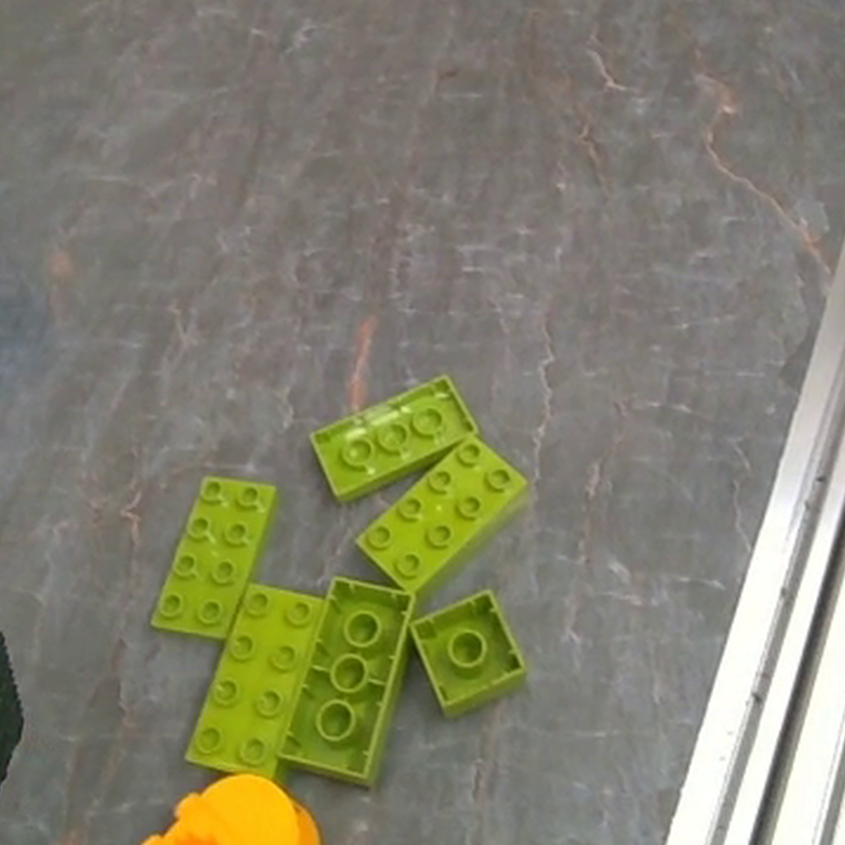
### From the wrist camera's view, toward which side should the lime green lego at (350,695) be moved to get in line with the gripper?
Right.

### Looking from the small lime green plastic brick at (402,435) in the image, is the lime green lego at (350,695) up or down?
Down.

### To get to the small lime green plastic brick at (402,435), what vertical direction in the photo does the small green square brick at (466,643) need to move in?
Up.

